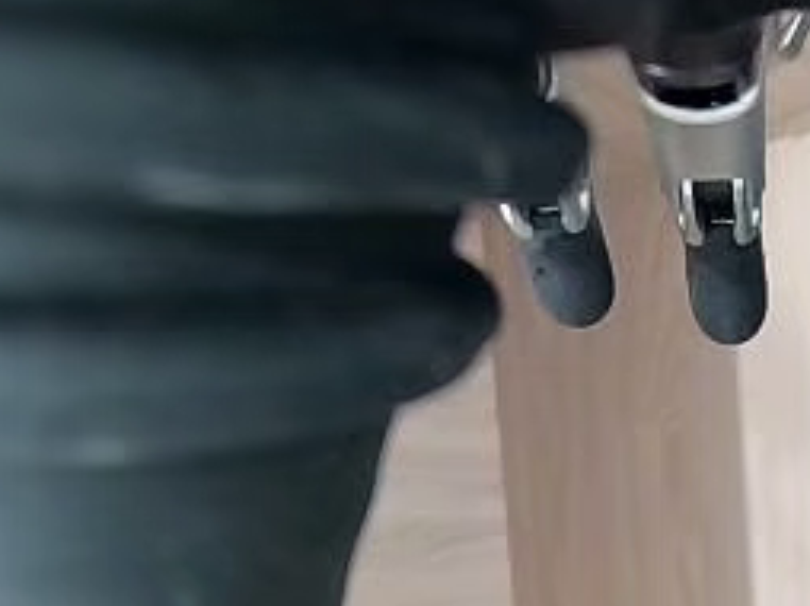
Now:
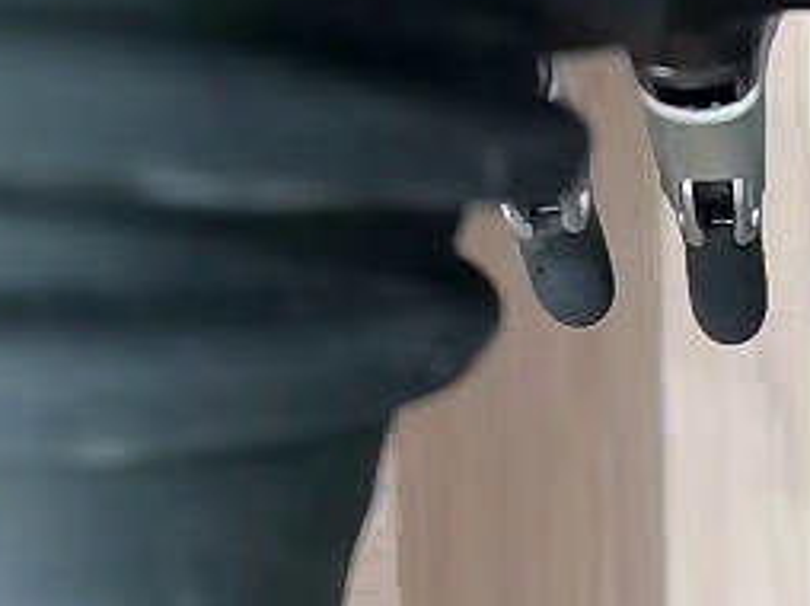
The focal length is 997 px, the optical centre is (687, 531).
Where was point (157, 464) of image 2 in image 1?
on the gripper
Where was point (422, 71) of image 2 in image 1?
on the gripper
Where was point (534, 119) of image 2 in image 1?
on the gripper
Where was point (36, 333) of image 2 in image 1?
on the gripper
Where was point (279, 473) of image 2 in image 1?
on the gripper
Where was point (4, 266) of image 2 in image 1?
on the gripper
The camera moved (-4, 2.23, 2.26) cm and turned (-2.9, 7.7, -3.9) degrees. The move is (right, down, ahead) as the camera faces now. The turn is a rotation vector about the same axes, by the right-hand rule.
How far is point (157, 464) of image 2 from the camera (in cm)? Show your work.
Same point in image 1: it moves with the camera, so can't triangulate
Depth ~ 4.7 cm
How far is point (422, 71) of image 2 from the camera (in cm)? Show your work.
Same point in image 1: it moves with the camera, so can't triangulate
Depth ~ 4.9 cm
